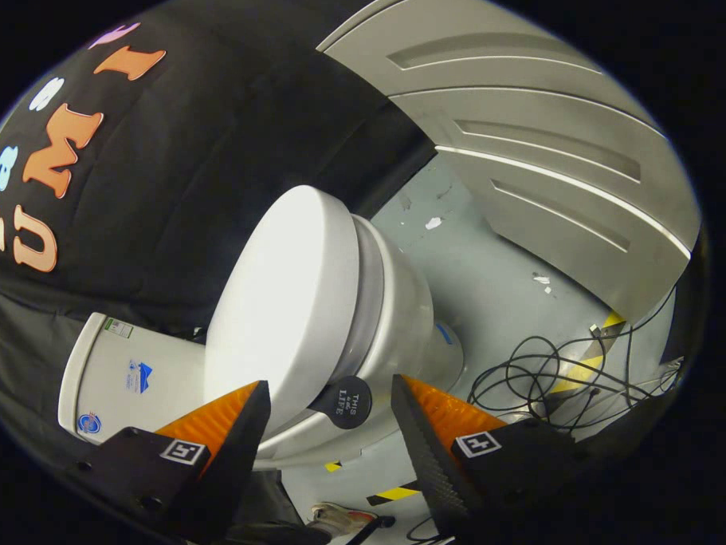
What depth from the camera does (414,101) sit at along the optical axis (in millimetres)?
289

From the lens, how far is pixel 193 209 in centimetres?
78.7

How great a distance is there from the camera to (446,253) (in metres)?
0.728

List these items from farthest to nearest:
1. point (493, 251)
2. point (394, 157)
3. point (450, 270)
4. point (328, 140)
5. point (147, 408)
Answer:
point (394, 157) → point (328, 140) → point (450, 270) → point (493, 251) → point (147, 408)

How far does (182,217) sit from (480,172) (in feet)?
3.129

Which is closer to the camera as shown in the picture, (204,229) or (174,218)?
(174,218)

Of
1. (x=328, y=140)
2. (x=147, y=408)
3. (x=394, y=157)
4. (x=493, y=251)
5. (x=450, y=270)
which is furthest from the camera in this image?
(x=394, y=157)

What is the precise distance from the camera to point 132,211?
660 mm

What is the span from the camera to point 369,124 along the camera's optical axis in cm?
84.5

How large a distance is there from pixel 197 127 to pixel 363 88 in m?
0.604

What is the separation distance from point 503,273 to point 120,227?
1.288 m

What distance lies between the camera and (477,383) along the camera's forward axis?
47.5 centimetres

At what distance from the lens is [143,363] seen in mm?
377

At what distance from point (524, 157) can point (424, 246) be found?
55.2cm

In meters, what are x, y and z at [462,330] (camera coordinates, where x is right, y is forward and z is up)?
(0.250, 0.600, -0.160)

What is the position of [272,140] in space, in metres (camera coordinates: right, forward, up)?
(-0.292, 0.756, 0.527)

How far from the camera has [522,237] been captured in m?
0.470

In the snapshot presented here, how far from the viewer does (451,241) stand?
2.389 ft

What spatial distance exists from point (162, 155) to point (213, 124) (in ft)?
0.709

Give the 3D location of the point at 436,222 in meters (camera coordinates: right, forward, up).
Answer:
(0.236, 0.798, 0.183)

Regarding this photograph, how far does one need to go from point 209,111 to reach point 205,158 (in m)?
0.200

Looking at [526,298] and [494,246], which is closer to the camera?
[526,298]

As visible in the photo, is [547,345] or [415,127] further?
[415,127]
